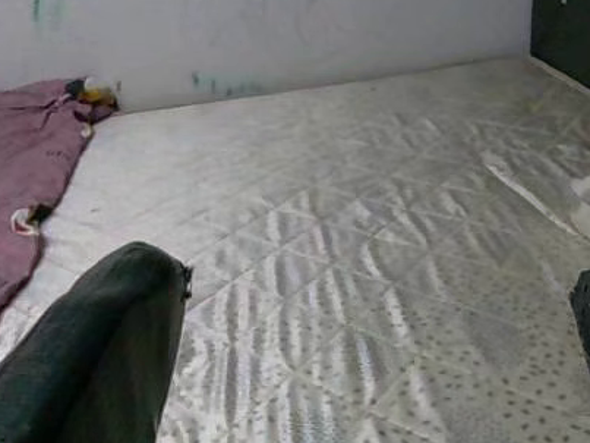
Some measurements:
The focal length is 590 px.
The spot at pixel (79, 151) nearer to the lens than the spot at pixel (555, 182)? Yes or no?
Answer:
no
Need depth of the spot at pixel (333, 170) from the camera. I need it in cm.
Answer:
109.2 cm
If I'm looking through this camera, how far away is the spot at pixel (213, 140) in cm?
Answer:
130.3 cm
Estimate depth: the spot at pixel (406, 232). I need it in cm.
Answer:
88.3 cm
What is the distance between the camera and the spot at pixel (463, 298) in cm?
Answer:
73.2 cm
